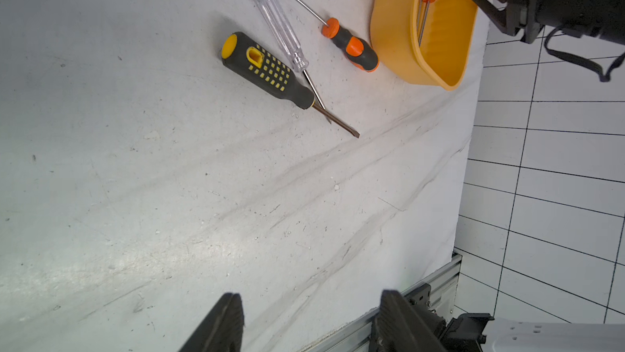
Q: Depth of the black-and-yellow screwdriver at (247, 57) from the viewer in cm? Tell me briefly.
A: About 19.5 centimetres.
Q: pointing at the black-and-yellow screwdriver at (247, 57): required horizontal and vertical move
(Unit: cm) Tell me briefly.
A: Needs 4.1 centimetres left and 5.7 centimetres up to point at the black-and-yellow screwdriver at (247, 57).
